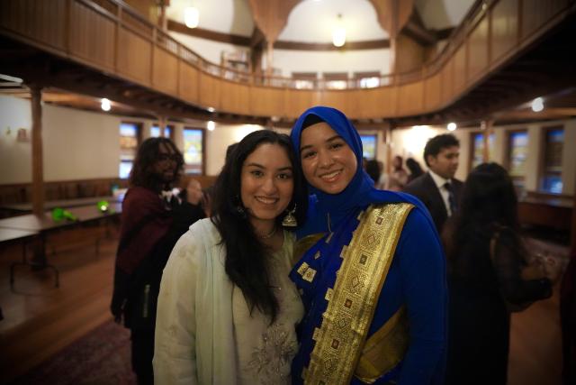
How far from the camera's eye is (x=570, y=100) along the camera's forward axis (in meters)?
6.39

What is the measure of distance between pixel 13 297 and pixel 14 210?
5.66 feet

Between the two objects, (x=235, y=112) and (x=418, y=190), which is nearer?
(x=418, y=190)

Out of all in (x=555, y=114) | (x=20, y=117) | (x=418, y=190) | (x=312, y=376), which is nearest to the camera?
(x=312, y=376)

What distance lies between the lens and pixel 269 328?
1254mm

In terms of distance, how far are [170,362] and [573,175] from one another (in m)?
12.2

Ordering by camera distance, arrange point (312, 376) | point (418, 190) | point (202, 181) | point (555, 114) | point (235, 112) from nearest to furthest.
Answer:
1. point (312, 376)
2. point (418, 190)
3. point (555, 114)
4. point (235, 112)
5. point (202, 181)

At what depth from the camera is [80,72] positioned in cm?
611

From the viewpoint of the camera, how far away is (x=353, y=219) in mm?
1347

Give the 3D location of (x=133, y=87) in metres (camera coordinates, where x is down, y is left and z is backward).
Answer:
(-2.31, 3.39, -7.50)

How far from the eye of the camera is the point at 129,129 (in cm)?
1293

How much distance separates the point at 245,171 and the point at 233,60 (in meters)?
14.4

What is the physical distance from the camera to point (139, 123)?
13000 millimetres

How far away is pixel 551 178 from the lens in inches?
433

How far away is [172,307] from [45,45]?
5.31 m

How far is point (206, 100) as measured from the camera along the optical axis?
10523 millimetres

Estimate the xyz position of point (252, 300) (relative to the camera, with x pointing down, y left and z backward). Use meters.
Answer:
(0.37, 0.12, -1.18)

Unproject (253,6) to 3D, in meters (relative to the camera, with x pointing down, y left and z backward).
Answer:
(-7.02, 1.31, -12.92)

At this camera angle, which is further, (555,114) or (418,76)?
(418,76)

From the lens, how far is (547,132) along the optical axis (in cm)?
1095

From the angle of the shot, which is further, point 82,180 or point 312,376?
point 82,180

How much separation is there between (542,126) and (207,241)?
42.6 ft

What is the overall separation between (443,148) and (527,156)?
10.7m
